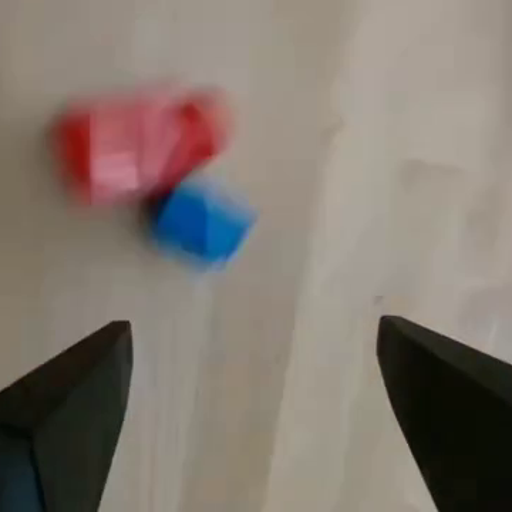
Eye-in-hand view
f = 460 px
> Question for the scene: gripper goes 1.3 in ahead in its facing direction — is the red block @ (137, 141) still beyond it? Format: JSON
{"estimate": true}
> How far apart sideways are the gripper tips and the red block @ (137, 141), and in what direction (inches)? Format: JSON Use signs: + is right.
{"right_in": -1.3}
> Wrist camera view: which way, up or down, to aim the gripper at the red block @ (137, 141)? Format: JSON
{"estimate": "up"}
